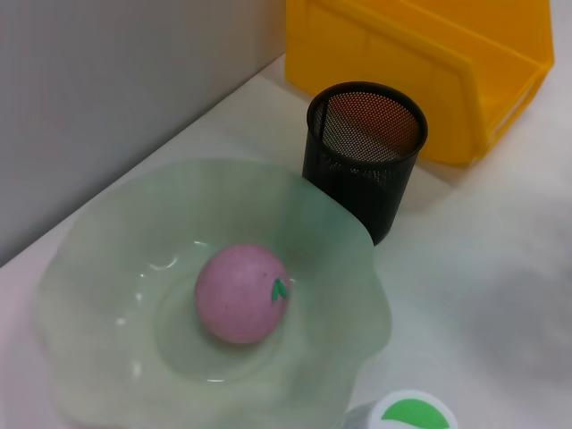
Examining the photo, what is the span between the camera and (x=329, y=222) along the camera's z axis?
1.281ft

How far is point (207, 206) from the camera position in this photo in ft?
1.364

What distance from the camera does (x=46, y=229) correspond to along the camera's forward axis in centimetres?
43.6

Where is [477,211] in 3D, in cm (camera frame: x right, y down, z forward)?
(16.9, -0.5, 46.8)

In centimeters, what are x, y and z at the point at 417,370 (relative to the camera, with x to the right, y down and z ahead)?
(9.5, 10.6, 37.9)

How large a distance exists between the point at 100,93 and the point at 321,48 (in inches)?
7.80

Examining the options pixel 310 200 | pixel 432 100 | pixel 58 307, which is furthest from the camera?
pixel 432 100

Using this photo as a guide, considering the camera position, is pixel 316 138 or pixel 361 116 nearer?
pixel 316 138

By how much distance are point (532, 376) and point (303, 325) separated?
161 millimetres

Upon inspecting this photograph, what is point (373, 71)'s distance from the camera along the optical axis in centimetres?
46.4

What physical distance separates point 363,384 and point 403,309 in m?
0.067

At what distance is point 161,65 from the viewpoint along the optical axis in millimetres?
441

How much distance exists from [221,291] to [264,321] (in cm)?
3.4

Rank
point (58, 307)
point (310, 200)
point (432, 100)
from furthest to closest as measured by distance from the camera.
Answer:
point (432, 100), point (310, 200), point (58, 307)

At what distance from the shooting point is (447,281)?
16.64 inches

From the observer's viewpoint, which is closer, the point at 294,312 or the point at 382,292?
the point at 382,292

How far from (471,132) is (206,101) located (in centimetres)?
24.1

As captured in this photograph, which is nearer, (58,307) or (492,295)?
(58,307)

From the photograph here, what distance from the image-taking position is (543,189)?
487mm

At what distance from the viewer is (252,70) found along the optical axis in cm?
55.4

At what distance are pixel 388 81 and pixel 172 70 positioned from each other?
0.181 m

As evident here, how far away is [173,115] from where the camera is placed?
49.0cm

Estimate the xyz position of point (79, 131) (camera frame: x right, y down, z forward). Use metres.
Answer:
(-0.149, -0.063, 0.409)
